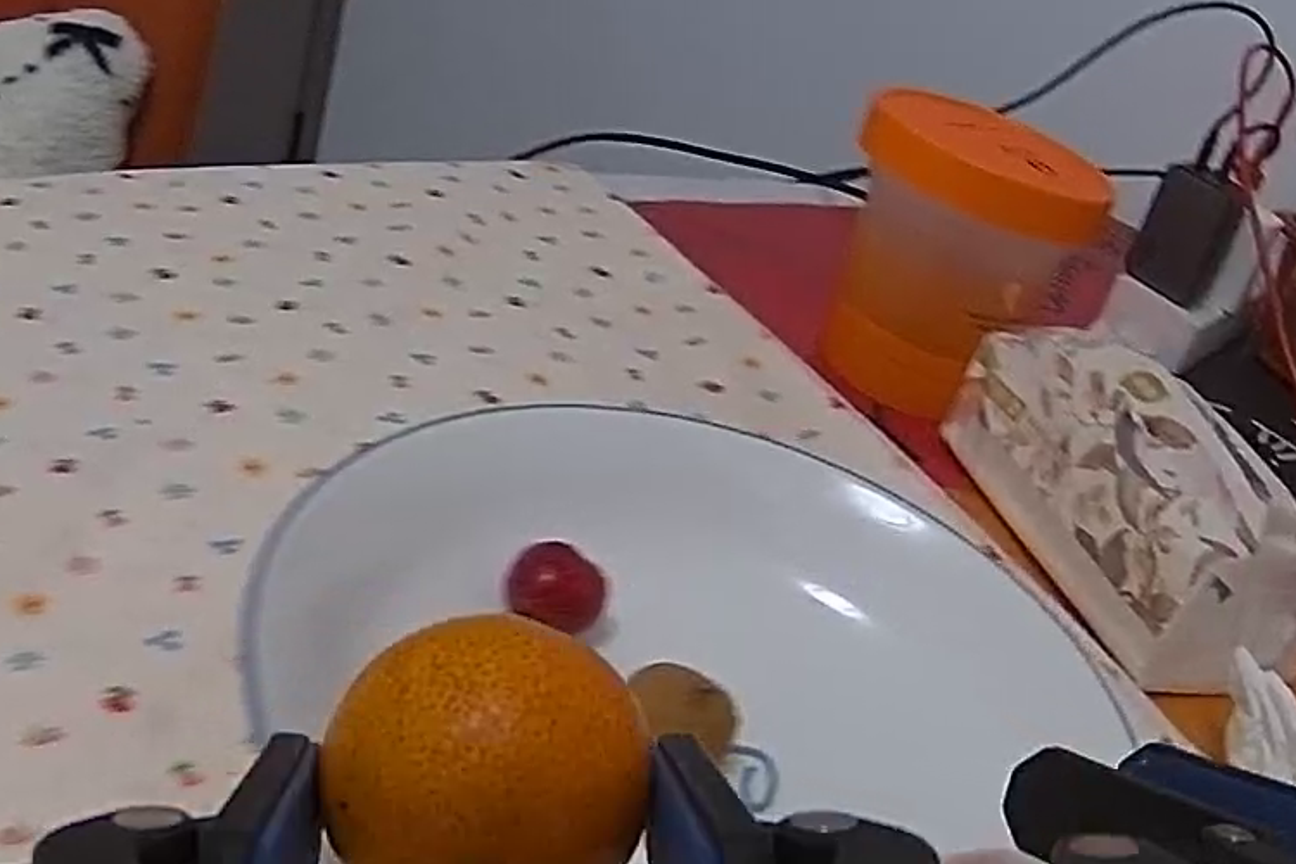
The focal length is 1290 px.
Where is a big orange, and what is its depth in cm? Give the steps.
Pixel: (488, 752)
Edges: (320, 777), (647, 777)
Size in pixels = 647 - 320 = 327 px
True size ≈ 3.7 cm
Depth = focal length × true size / size in pixels = 1290 × 3.7 / 327 = 14.6 cm
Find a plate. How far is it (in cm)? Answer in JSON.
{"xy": [892, 666], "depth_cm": 32.0}
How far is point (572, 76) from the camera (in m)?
1.371
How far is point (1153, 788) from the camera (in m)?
0.173
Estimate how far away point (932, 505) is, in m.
0.406
